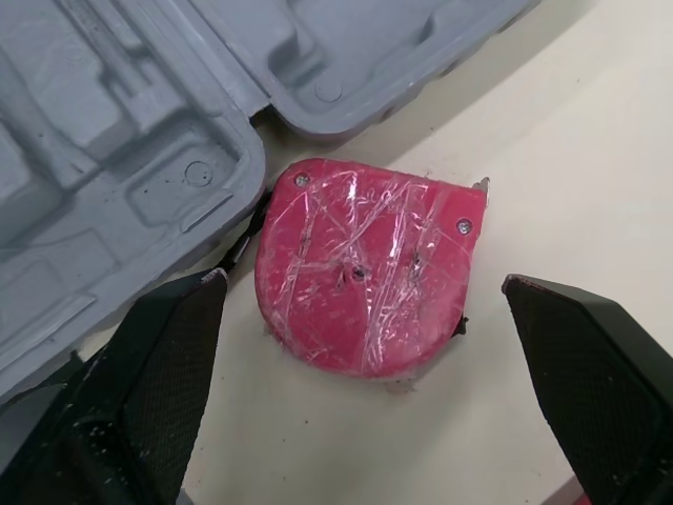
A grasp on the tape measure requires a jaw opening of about 0.057 m.
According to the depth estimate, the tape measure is 0.107 m from the camera.
